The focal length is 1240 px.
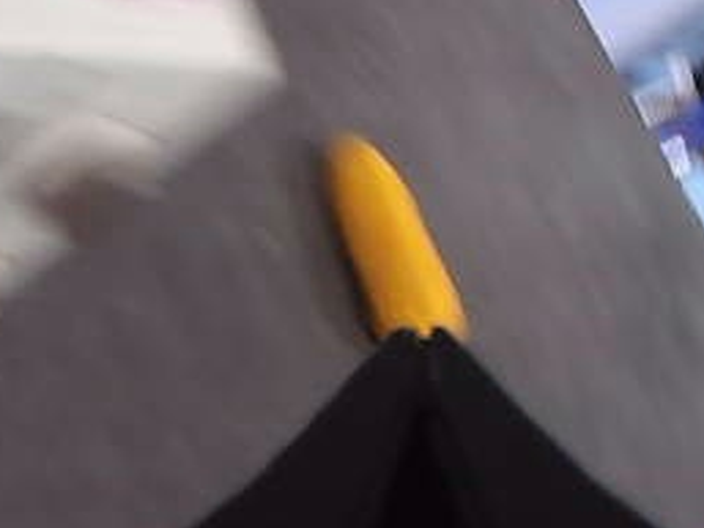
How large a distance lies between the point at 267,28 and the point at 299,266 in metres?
0.168

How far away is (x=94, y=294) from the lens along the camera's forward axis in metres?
0.551

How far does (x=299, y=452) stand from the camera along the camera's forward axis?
0.104m

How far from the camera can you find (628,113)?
1.070m

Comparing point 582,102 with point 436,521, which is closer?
point 436,521

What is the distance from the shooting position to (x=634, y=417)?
0.817 metres

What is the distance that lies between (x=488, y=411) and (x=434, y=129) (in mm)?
715

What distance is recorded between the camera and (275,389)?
59.9 cm

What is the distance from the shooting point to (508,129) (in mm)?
893

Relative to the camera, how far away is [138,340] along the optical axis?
0.556m

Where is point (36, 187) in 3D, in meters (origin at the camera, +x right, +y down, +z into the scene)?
(-0.088, -0.022, 0.355)

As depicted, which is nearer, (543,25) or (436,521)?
(436,521)

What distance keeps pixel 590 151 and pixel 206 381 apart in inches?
19.54

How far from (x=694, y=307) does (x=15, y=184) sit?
0.715 m

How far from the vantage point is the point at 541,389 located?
0.756 m

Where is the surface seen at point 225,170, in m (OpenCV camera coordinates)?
(-0.066, -0.049, 0.651)

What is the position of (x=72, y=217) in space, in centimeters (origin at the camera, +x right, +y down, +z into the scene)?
(-8.0, -1.4, 36.3)

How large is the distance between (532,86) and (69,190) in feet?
2.134

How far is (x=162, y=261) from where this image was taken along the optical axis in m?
0.588

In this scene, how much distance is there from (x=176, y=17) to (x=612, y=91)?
31.24 inches
